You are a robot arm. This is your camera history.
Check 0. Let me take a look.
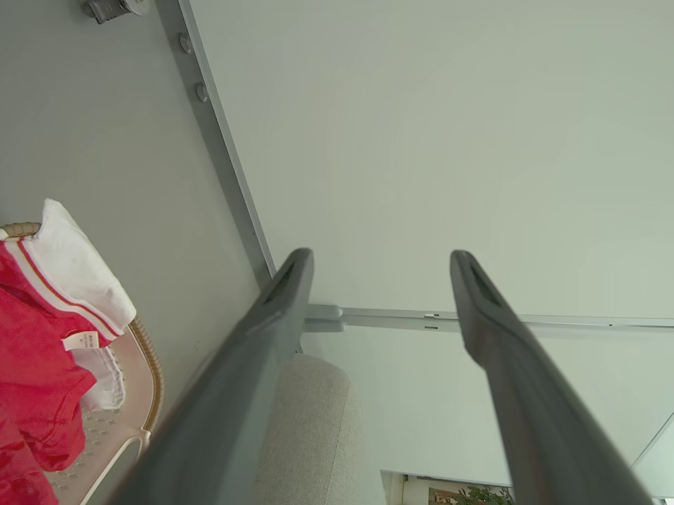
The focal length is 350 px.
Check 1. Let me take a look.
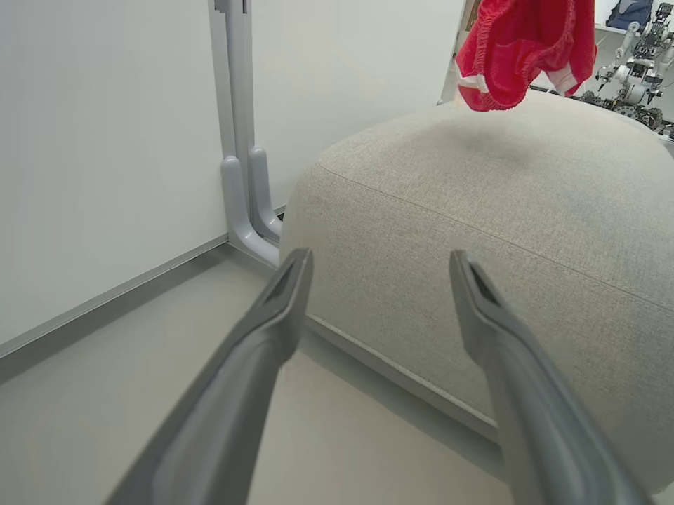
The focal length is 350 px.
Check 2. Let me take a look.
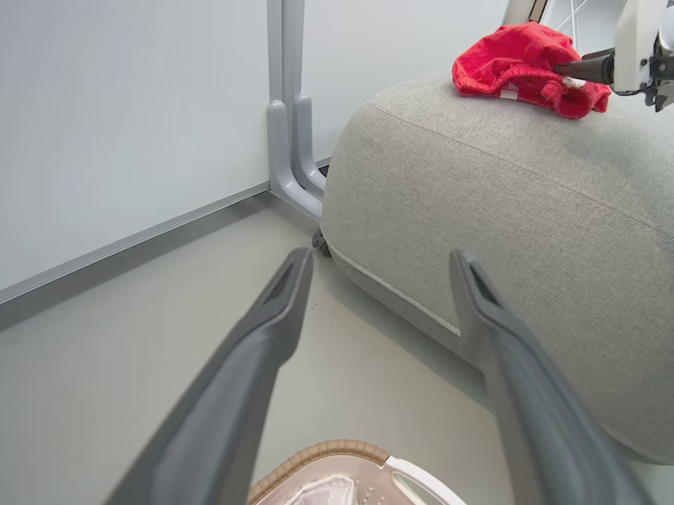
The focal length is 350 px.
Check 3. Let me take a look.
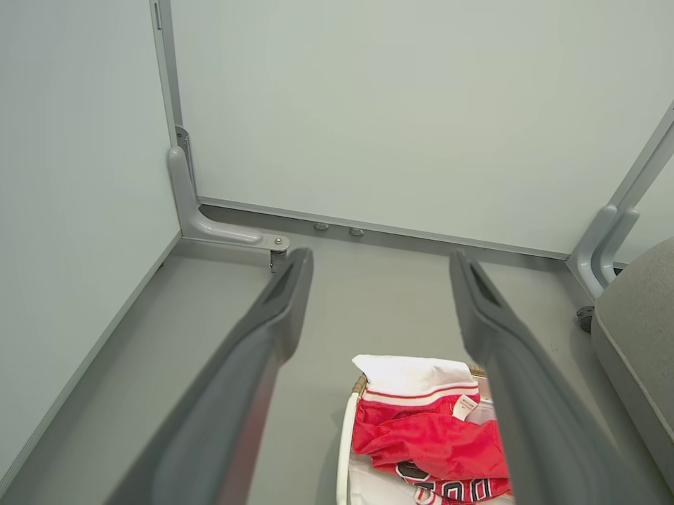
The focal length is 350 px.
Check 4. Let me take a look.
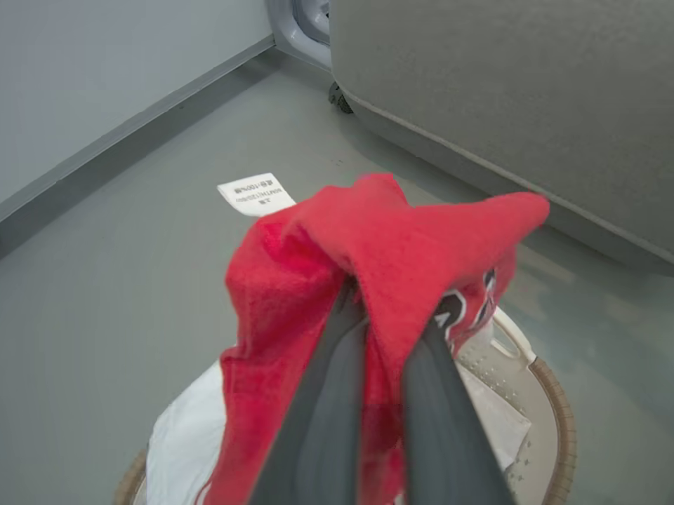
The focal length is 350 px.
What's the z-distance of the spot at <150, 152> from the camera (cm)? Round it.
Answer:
60
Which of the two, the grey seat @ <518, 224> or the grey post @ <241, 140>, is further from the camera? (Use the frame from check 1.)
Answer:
grey post
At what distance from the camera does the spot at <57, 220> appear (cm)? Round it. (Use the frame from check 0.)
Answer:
32
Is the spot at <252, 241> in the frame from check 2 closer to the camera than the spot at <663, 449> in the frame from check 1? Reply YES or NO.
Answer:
NO
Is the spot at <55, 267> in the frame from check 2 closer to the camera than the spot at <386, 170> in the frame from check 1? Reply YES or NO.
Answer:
NO
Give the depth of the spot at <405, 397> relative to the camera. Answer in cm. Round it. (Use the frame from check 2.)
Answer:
47
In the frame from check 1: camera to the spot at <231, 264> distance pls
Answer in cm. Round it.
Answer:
75
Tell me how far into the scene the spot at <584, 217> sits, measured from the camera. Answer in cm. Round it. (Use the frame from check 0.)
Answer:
64
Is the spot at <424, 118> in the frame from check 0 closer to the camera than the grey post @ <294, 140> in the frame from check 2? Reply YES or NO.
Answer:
YES
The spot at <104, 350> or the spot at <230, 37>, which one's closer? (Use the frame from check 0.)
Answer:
spot at <104, 350>
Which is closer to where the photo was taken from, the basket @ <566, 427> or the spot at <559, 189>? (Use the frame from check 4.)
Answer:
basket @ <566, 427>
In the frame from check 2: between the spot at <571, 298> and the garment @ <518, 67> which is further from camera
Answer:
garment @ <518, 67>
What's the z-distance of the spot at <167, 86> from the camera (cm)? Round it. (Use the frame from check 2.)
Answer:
48
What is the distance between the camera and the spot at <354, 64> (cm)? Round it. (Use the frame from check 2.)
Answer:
72
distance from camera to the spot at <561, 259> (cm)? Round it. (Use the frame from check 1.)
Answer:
31
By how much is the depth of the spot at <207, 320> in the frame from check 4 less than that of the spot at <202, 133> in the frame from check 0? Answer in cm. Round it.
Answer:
29
